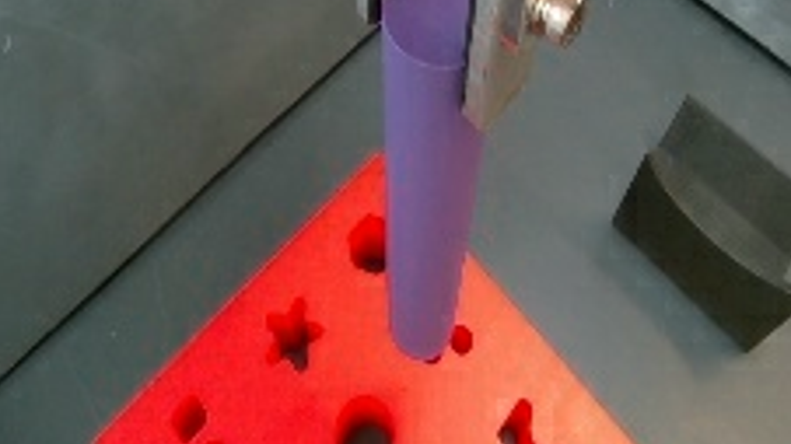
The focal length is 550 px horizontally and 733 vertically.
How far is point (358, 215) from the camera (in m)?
0.383
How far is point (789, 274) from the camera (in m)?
0.428
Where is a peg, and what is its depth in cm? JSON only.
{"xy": [432, 148], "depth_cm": 16.4}
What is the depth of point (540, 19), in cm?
12.2
